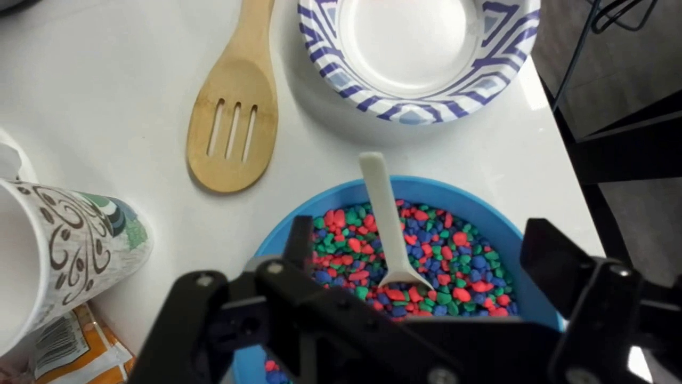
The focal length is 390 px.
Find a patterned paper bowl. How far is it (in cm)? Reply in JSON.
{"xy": [417, 59], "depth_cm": 27.3}
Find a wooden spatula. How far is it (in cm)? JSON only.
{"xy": [233, 121], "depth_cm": 27.7}
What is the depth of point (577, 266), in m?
0.12
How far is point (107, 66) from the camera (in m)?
0.28
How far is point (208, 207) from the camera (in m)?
0.28
